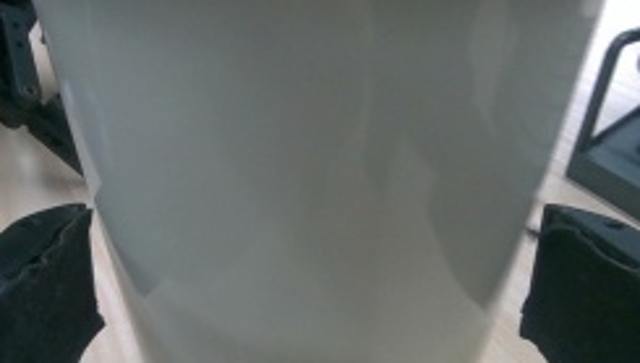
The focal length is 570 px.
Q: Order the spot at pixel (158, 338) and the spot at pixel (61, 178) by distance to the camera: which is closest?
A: The spot at pixel (158, 338).
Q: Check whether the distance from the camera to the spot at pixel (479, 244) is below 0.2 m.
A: Yes.
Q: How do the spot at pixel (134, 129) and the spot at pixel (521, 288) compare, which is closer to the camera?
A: The spot at pixel (134, 129).
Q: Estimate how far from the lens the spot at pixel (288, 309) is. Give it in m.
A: 0.079 m.
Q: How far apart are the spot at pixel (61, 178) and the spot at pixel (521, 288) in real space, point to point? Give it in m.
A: 0.189 m.
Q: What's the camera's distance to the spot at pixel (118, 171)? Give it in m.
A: 0.073 m.
